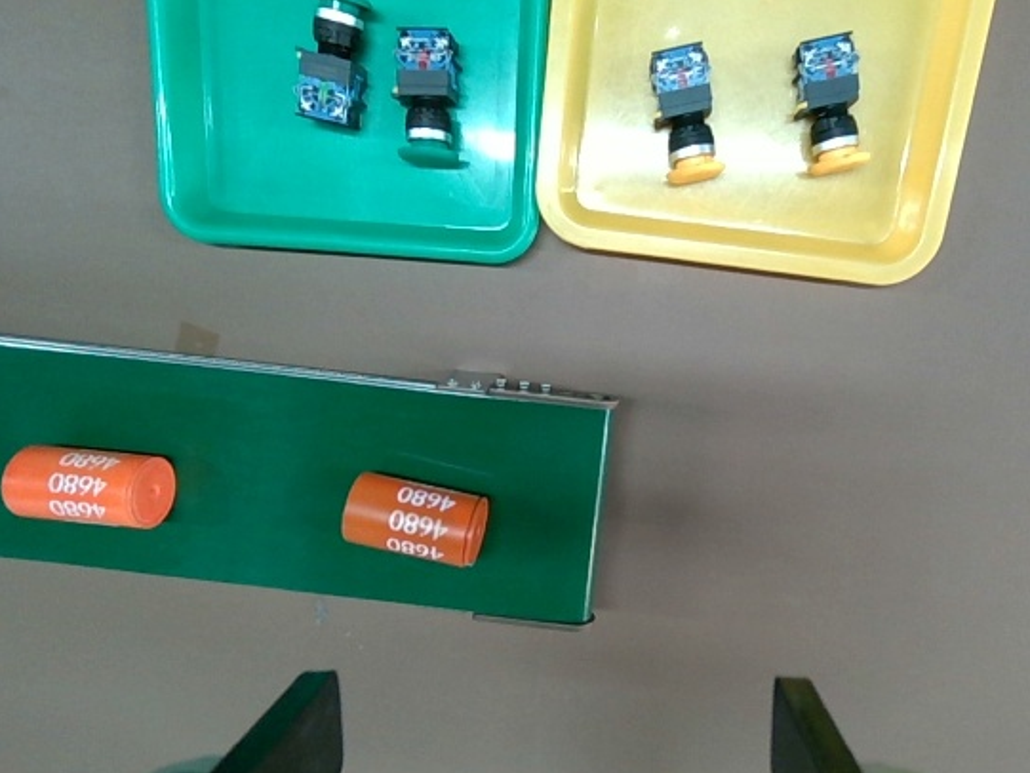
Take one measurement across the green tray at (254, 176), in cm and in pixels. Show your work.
Physical size ≈ 24.8 cm
Edge pixels: (157, 115), (537, 115)
Size in pixels = 537 − 157 = 380 px
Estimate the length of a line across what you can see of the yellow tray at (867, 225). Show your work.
Physical size ≈ 26.5 cm
Edge pixels: (544, 93), (963, 129)
Size in pixels = √((963 − 544)² + (129 − 93)²) = 421 px
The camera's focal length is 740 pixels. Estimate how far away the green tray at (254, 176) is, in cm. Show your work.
Depth = focal length × physical size / size in pixels = 740 × 24.8 / 380 = 48.3 cm
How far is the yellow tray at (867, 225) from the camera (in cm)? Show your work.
Depth = focal length × physical size / size in pixels = 740 × 26.5 / 421 = 46.6 cm
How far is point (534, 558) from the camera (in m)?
0.491
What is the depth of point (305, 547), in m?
0.492
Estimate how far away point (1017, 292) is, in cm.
50.6
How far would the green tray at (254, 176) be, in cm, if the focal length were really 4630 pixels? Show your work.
Depth = focal length × physical size / size in pixels = 4630 × 24.8 / 380 = 302.2 cm
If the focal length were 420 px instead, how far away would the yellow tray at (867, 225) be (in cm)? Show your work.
Depth = focal length × physical size / size in pixels = 420 × 26.5 / 421 = 26.4 cm
